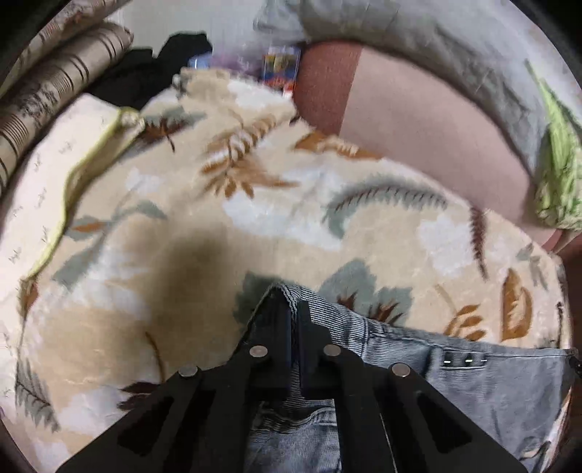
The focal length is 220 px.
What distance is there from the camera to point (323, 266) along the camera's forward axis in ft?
0.590

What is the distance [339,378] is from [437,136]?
1.307ft

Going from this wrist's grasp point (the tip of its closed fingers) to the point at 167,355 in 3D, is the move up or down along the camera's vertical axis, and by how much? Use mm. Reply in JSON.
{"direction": "down", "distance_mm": 35}

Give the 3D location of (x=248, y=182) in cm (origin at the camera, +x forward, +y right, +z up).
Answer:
(21.8, -4.2, 6.9)

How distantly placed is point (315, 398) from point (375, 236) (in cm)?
17.2

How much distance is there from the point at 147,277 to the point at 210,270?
0.048 meters

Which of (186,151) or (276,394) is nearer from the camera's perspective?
(276,394)

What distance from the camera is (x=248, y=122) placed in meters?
0.256

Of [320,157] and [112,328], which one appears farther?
[320,157]

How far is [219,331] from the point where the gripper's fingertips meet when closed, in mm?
52

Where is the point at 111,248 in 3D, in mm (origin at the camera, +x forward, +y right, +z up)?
(112, -117, 1)

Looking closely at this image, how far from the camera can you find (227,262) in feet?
0.548

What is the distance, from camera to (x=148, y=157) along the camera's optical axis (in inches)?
8.58

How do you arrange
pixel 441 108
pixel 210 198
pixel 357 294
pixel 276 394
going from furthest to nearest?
1. pixel 441 108
2. pixel 210 198
3. pixel 357 294
4. pixel 276 394

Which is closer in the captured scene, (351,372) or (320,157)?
(351,372)

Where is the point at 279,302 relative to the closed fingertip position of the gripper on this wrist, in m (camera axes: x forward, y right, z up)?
(-0.012, -0.005, 0.006)

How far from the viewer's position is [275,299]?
122 mm

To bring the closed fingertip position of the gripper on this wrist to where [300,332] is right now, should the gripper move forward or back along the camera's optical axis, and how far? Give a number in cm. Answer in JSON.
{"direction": "back", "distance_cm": 3.7}

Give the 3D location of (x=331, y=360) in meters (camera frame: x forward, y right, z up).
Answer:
(0.072, 0.015, -0.040)

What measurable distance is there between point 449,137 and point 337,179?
250mm

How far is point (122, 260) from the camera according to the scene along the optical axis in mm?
115

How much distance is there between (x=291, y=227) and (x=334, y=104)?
0.260 metres

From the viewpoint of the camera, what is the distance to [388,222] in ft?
0.722

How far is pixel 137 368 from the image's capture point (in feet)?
0.335

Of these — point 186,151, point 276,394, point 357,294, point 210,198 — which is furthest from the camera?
point 186,151

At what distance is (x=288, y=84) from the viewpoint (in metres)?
0.318

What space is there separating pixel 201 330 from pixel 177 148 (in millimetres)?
213
